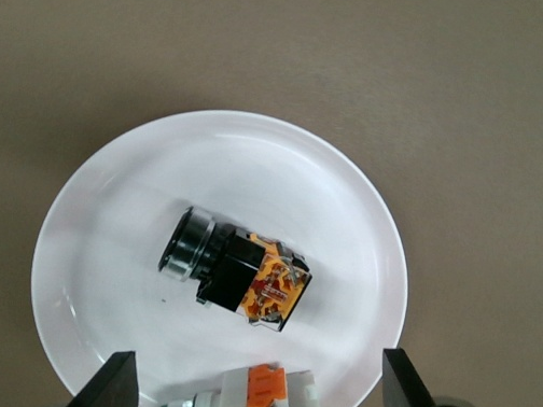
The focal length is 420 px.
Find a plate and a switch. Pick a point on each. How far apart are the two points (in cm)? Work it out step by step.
Plate: pixel (111, 236), depth ≈ 21.0 cm
Switch: pixel (235, 271), depth ≈ 19.1 cm
Difference across the image ≈ 6.7 cm
Depth difference = 21.0 − 19.1 = 1.9 cm
Total distance = √(difference across the image² + depth difference²) = √(6.7² + 1.9²) = 7.0 cm
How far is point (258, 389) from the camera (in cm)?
21.3
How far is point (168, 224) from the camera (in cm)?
21.3
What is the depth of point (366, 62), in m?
0.205
